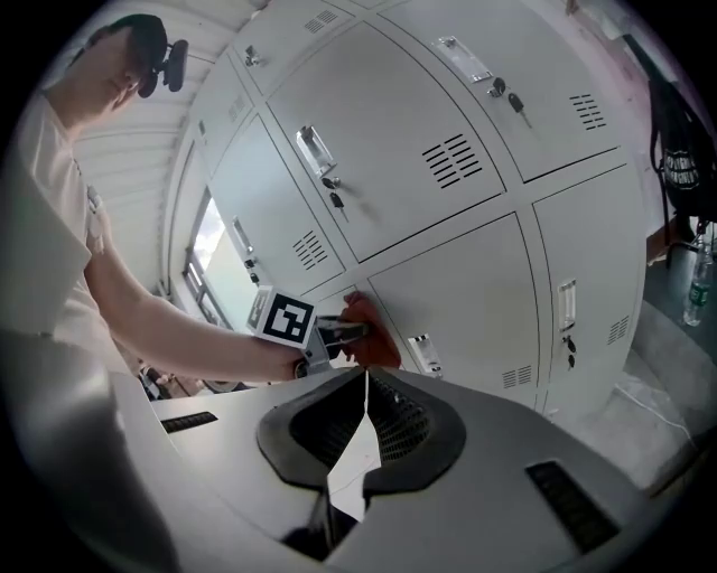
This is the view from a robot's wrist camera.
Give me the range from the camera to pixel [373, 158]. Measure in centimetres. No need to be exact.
22 centimetres
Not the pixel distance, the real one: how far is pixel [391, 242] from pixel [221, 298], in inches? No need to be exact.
115 inches
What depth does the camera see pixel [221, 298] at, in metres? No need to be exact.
2.15 metres
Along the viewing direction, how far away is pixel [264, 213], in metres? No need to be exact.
0.32 metres
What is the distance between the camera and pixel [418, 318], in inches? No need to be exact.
12 inches
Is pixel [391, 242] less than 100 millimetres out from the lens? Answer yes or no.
No
